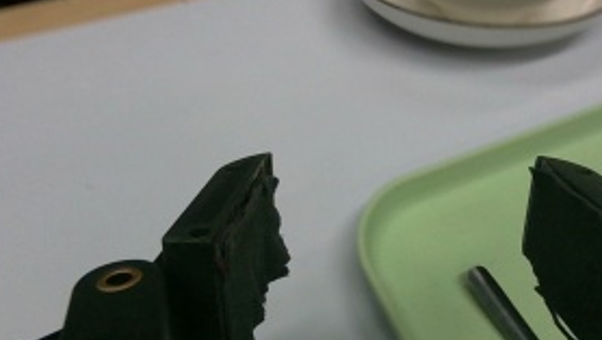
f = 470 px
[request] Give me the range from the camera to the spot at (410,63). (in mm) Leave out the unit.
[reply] 270
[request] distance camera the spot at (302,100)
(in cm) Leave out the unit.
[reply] 25.7
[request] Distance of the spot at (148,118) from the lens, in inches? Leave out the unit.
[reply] 10.3
